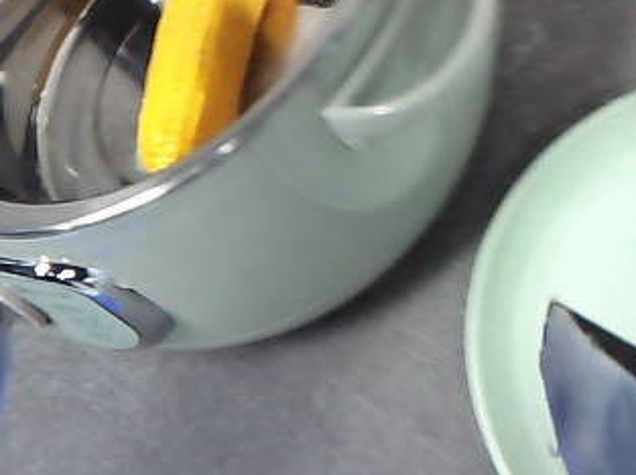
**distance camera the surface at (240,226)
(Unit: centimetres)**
around 30.2 centimetres

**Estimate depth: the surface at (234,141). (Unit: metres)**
around 0.275 metres

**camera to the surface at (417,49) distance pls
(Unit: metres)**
around 0.299 metres

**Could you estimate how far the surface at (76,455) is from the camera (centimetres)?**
around 41.8 centimetres

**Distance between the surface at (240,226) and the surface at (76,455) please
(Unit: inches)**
around 6.9 inches

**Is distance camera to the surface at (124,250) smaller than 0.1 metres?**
no

